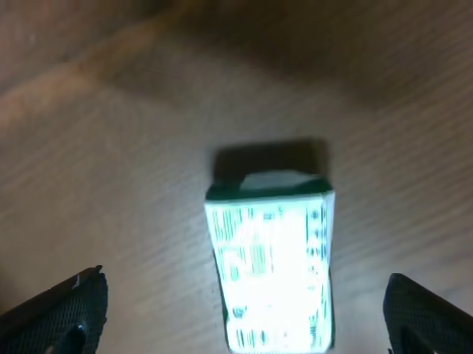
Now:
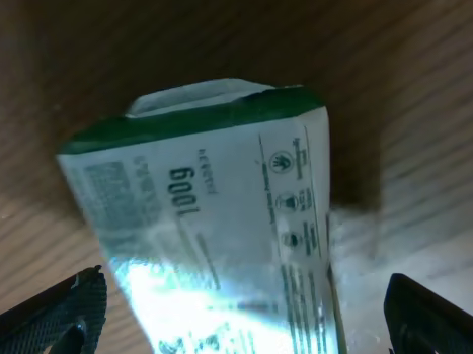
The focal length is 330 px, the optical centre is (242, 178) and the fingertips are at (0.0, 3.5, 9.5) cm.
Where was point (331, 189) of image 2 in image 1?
[334, 229]
